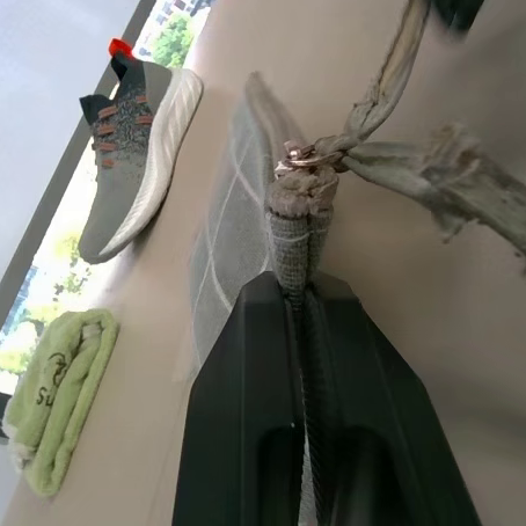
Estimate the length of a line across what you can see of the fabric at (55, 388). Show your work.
Actual size ≈ 14.0 cm
Edges: (23, 474), (84, 312)
Apparent size = √((84 − 23)² + (474 − 312)²) = 173 px
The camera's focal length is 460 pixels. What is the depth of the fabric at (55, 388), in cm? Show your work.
Depth = focal length × actual size / apparent size = 460 × 14.0 / 173 = 37.2 cm
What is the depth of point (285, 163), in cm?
8.3
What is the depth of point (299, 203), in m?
0.078
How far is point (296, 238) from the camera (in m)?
0.080
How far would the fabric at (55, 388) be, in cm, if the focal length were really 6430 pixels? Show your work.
Depth = focal length × actual size / apparent size = 6430 × 14.0 / 173 = 520.3 cm
